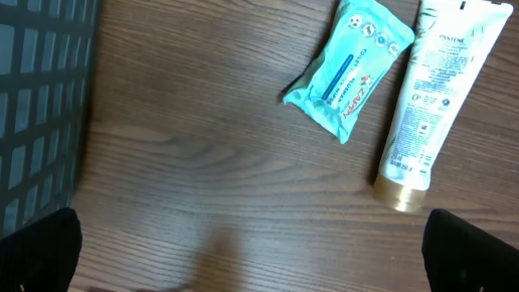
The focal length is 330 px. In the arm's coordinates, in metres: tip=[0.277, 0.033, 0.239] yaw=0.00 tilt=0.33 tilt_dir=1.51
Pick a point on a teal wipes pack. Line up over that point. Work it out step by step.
Teal wipes pack: at (371, 36)
Where the gripper would land: (241, 113)
Error right in the image ≈ 0.121 m
Error up in the image ≈ 0.077 m
Image right, in the arm's axes = (cos(yaw), sin(yaw)) = (cos(0.00), sin(0.00)) = (1.000, 0.000)
Image up, in the arm's axes = (-sin(yaw), cos(yaw)) = (0.000, 1.000)
Move = error right × image right + error up × image up = 0.121 × (1.000, 0.000) + 0.077 × (0.000, 1.000) = (0.121, 0.077) m
Target = tip + move = (0.277, 0.033) + (0.121, 0.077) = (0.398, 0.110) m
Distance to move = √(0.121² + 0.077²) = 0.143 m
Already lined up (within 0.02 m)? 0.143 ≥ 0.02, so no
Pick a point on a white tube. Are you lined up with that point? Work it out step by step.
White tube: at (461, 21)
Where the gripper would land: (241, 113)
Error right in the image ≈ 0.214 m
Error up in the image ≈ 0.094 m
Image right, in the arm's axes = (cos(yaw), sin(yaw)) = (cos(0.00), sin(0.00)) = (1.000, 0.000)
Image up, in the arm's axes = (-sin(yaw), cos(yaw)) = (0.000, 1.000)
Move = error right × image right + error up × image up = 0.214 × (1.000, 0.000) + 0.094 × (0.000, 1.000) = (0.214, 0.094) m
Target = tip + move = (0.277, 0.033) + (0.214, 0.094) = (0.491, 0.127) m
Distance to move = √(0.214² + 0.094²) = 0.234 m
Lined up (within 0.02 m)? 0.234 ≥ 0.02, so no
